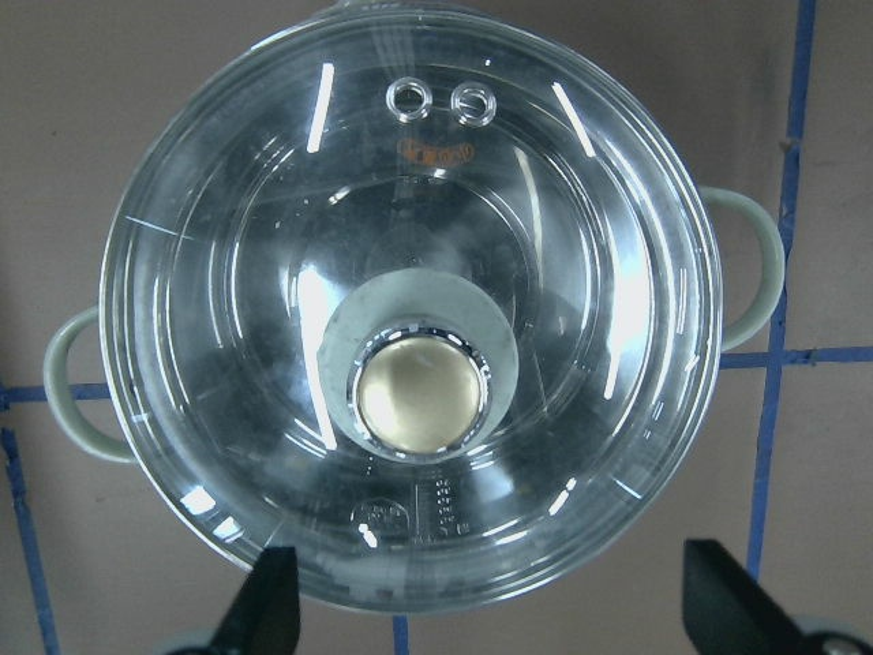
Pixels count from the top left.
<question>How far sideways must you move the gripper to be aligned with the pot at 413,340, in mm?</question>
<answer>20 mm to the left, approximately.</answer>
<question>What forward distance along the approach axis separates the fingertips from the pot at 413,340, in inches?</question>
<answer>Still 1.5 in.</answer>
